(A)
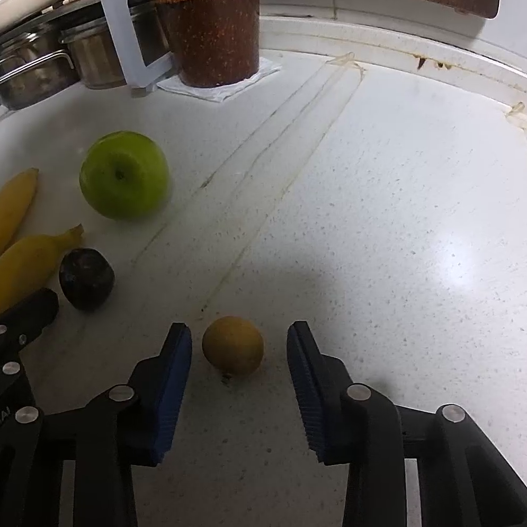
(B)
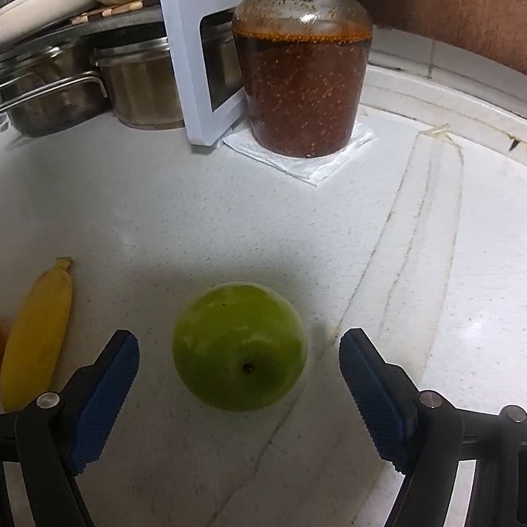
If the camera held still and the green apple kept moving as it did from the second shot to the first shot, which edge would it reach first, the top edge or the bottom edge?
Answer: The top edge.
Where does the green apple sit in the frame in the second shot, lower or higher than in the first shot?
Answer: Lower.
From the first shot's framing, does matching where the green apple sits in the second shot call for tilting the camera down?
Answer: No.
